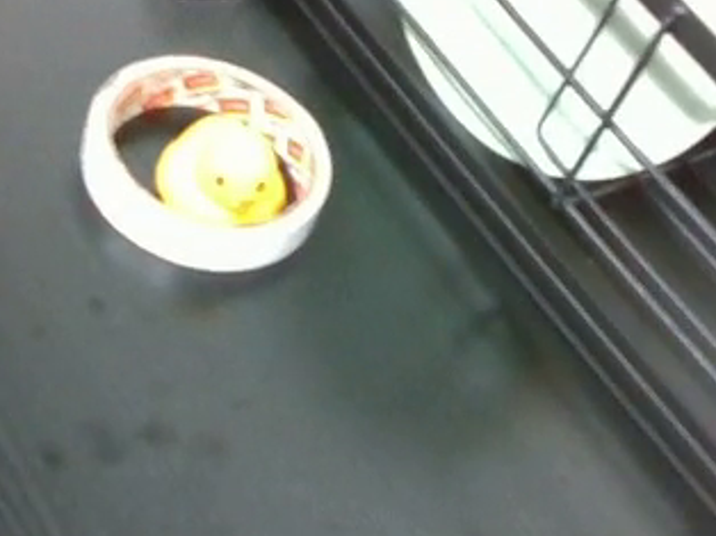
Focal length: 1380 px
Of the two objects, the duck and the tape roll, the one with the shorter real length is the duck.
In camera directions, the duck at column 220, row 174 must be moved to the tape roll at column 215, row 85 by 0.1 inches left, 1.6 inches up and 1.4 inches forward.
